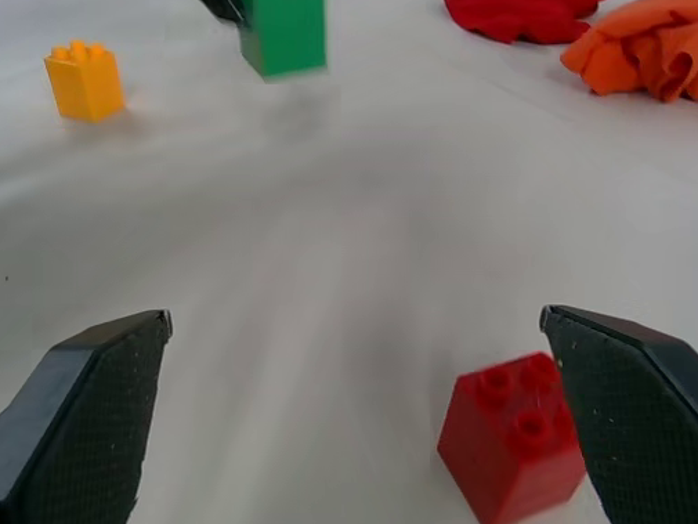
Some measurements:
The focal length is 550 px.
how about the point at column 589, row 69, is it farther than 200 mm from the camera Yes
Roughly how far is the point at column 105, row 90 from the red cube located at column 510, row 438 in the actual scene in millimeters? 336 mm
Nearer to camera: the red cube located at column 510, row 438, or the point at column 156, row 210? The red cube located at column 510, row 438
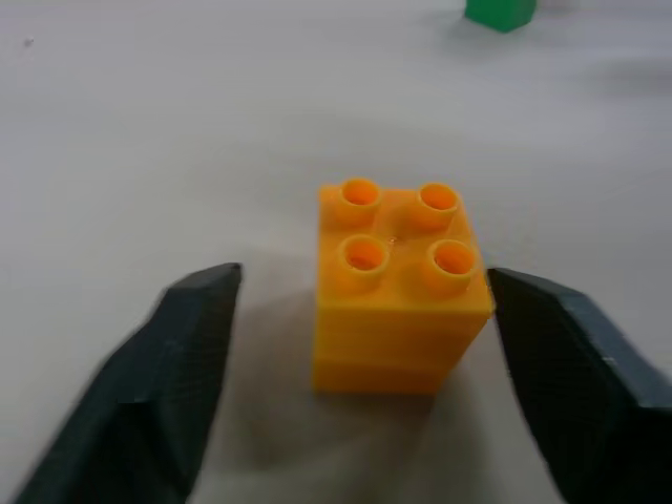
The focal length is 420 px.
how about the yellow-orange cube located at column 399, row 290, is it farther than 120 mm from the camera No
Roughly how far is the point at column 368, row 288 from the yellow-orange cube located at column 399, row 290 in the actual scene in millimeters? 6 mm
